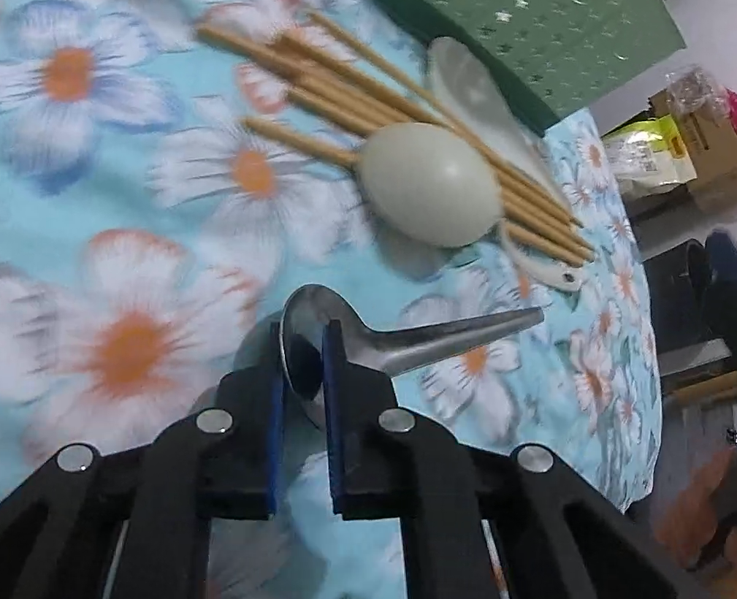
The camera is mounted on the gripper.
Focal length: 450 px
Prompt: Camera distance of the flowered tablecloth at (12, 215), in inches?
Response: 3.3

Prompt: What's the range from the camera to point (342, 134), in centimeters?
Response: 16.5

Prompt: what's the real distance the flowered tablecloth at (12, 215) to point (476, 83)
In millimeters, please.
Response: 252

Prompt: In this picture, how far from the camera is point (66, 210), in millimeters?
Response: 93

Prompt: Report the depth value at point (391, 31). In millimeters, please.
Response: 201

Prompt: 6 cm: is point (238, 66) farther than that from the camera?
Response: Yes

